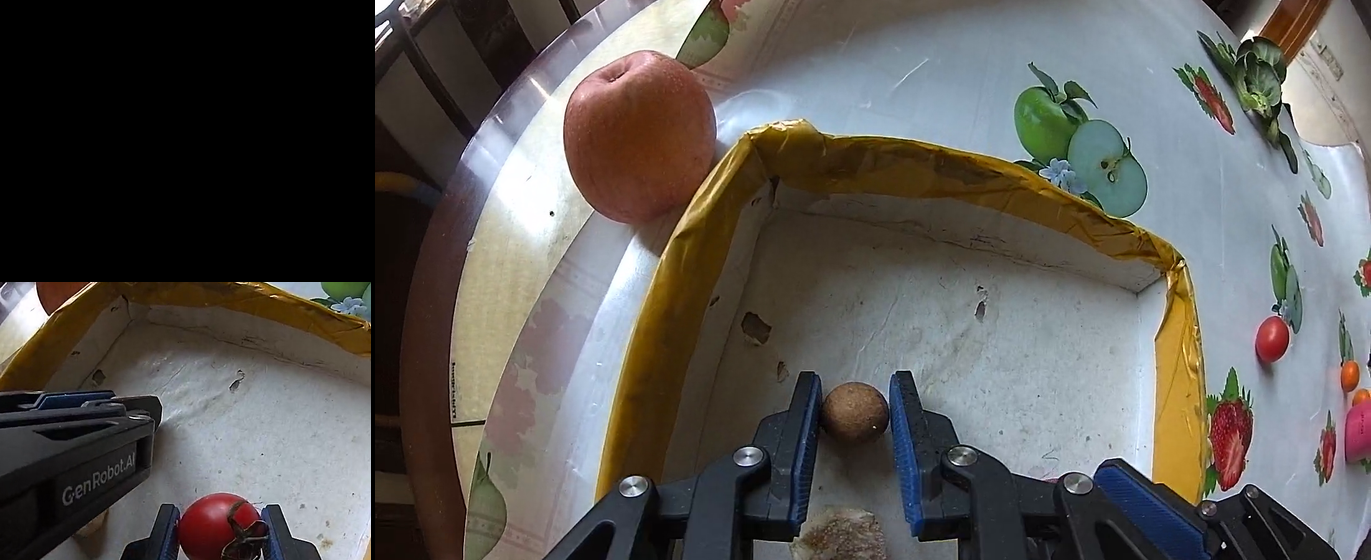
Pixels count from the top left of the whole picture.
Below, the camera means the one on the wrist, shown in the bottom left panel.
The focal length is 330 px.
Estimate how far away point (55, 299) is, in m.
0.20
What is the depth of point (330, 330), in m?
0.15
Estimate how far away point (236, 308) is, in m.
0.17
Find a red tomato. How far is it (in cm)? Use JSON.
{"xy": [217, 532], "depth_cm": 10.1}
